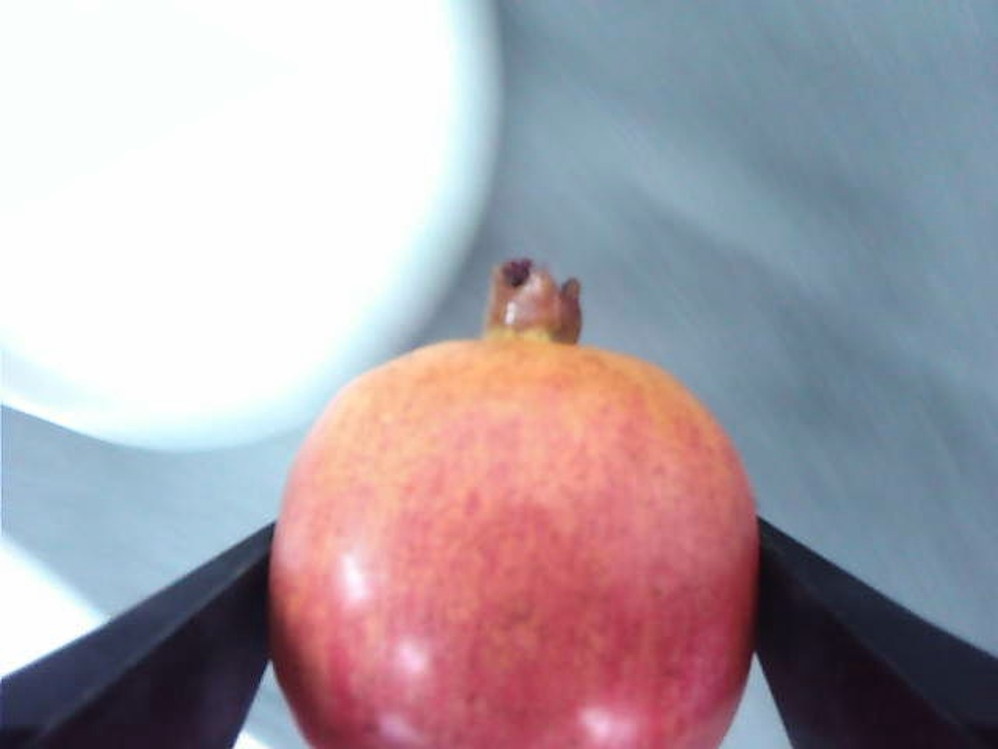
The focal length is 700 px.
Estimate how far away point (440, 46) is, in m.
0.191
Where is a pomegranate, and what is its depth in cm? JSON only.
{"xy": [515, 562], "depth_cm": 8.1}
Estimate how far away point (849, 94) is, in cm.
18.1
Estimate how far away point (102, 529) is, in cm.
21.9
